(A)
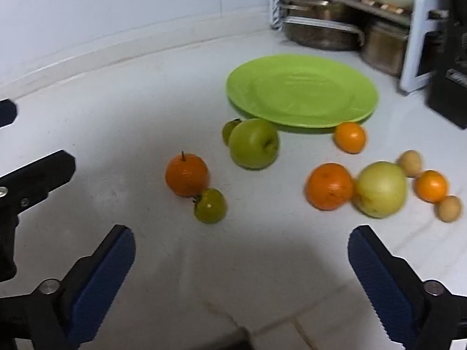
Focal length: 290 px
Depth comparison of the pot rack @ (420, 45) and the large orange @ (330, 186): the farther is the pot rack.
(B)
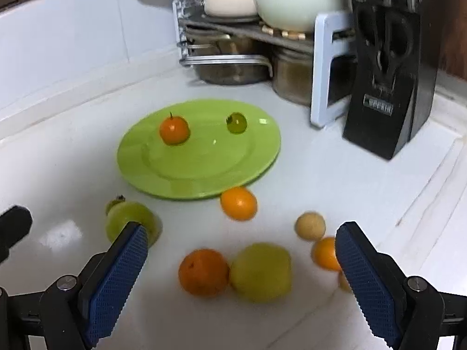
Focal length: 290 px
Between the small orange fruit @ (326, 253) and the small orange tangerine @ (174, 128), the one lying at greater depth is the small orange tangerine.
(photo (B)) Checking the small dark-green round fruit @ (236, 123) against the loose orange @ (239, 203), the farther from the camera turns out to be the small dark-green round fruit.
